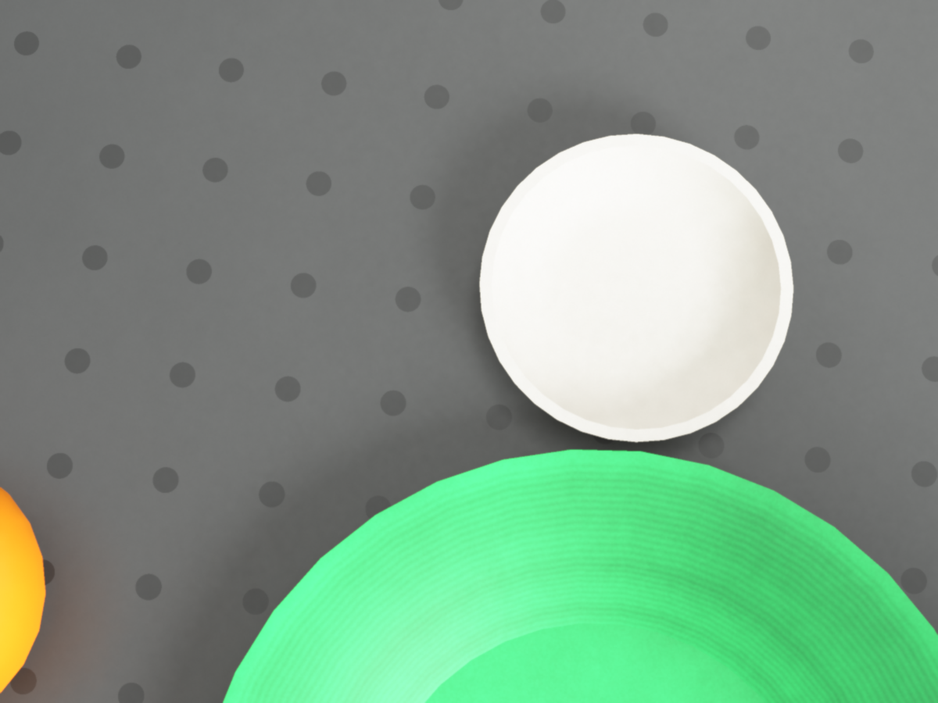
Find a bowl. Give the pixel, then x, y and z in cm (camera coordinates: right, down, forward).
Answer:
[636,287], at (4.3, -1.6, 50.9)

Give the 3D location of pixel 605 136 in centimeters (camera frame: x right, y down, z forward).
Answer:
(3.6, -5.7, 51.9)

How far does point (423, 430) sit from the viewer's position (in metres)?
0.51

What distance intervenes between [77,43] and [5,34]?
0.064 ft

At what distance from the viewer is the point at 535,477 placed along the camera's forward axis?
48.8cm

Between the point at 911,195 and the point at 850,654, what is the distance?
0.401 ft

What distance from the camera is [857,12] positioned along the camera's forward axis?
0.53m

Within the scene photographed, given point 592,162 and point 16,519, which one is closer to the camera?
point 16,519

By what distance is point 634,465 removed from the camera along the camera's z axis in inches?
19.20

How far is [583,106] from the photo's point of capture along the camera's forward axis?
0.52 meters

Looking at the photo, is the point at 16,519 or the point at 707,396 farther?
the point at 707,396

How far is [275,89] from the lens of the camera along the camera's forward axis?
52.1cm

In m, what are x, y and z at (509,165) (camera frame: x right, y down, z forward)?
(0.011, -0.049, 0.518)

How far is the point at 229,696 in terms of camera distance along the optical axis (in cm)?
47.8

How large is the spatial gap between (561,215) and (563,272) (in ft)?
0.05

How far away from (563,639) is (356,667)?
0.05 meters

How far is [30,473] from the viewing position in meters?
0.51
